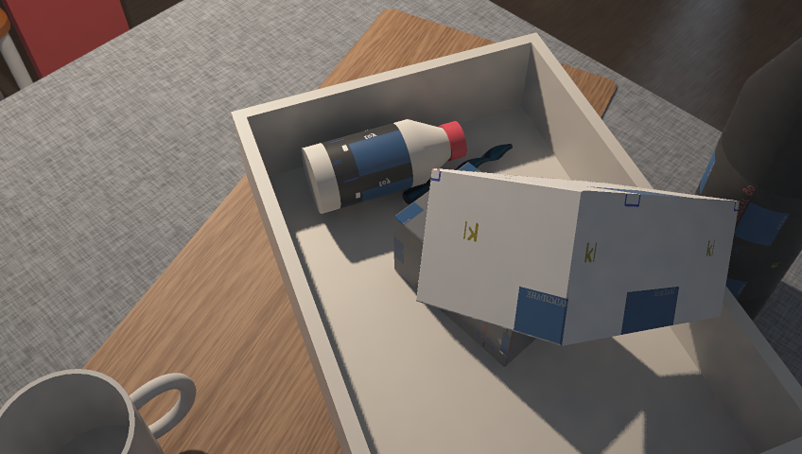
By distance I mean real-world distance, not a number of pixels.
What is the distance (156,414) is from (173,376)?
71 millimetres

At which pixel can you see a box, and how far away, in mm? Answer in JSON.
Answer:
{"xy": [572, 254], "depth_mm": 352}

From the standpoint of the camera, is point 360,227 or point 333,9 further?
point 333,9

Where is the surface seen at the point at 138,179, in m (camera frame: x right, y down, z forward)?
(-0.221, -0.040, 0.671)

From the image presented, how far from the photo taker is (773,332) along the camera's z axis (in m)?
0.578

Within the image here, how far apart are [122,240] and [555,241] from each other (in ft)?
1.309

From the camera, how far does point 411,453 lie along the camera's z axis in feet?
1.706

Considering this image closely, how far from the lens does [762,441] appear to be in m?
0.506

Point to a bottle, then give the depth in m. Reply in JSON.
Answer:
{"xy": [378, 162], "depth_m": 0.607}

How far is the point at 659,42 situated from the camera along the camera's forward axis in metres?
2.151

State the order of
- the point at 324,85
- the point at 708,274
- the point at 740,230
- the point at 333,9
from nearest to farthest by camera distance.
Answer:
the point at 708,274
the point at 740,230
the point at 324,85
the point at 333,9

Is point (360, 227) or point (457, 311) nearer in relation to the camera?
point (457, 311)

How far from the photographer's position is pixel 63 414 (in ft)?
1.651

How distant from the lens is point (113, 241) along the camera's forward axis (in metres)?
0.631

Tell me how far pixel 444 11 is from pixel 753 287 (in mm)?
418

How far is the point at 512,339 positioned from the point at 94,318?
1.005 feet

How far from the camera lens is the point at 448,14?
31.52 inches

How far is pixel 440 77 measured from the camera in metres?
0.650

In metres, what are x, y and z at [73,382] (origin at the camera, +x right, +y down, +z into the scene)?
(-0.197, 0.094, 0.481)
